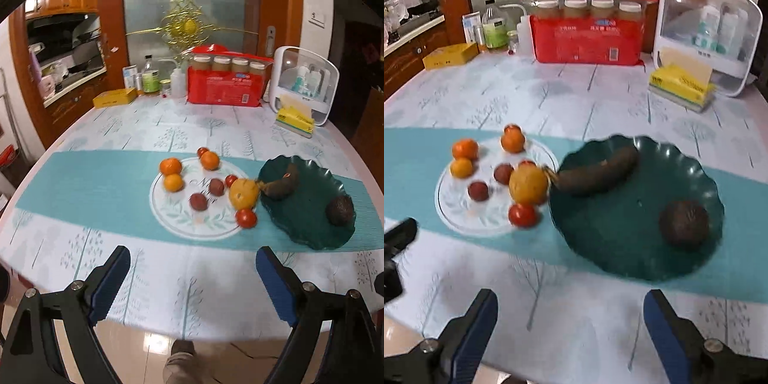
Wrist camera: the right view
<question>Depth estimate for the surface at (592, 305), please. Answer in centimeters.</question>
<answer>The range from the camera to the surface at (592, 305) is 27.2 cm.</answer>
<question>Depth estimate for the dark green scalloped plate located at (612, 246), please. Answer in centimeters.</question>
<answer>The range from the camera to the dark green scalloped plate located at (612, 246) is 31.1 cm.</answer>
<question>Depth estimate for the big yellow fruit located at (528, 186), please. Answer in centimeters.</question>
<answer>The range from the camera to the big yellow fruit located at (528, 186) is 33.0 cm.</answer>
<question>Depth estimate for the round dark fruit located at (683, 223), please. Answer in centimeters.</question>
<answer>The range from the camera to the round dark fruit located at (683, 223) is 27.7 cm.</answer>
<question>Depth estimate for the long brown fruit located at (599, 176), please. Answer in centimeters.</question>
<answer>The range from the camera to the long brown fruit located at (599, 176) is 34.5 cm.</answer>
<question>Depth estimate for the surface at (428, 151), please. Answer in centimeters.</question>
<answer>The range from the camera to the surface at (428, 151) is 45.1 cm.</answer>
